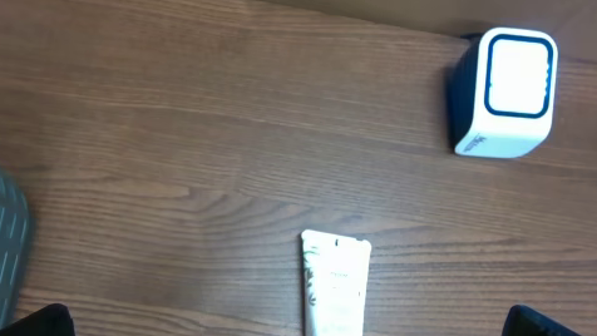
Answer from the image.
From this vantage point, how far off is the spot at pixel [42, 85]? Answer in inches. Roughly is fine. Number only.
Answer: 17
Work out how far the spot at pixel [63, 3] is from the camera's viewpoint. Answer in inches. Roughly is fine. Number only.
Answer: 19
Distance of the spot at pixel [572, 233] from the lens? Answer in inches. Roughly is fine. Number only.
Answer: 19
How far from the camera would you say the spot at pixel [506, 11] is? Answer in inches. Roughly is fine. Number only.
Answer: 20
